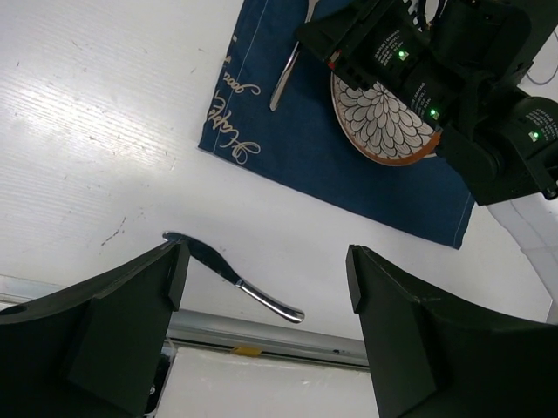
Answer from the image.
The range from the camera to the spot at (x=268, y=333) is 46.6cm.
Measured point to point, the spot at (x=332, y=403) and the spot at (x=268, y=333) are 16.1cm apart.
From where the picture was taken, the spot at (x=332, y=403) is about 51.1cm away.
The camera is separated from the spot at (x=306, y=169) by 45.2cm.
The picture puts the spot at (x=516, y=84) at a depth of 27.3cm.
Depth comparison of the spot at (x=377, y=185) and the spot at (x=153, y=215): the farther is the spot at (x=377, y=185).
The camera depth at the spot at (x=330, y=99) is 45.4cm.
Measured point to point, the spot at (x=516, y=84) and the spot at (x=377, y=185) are 23.9cm apart.
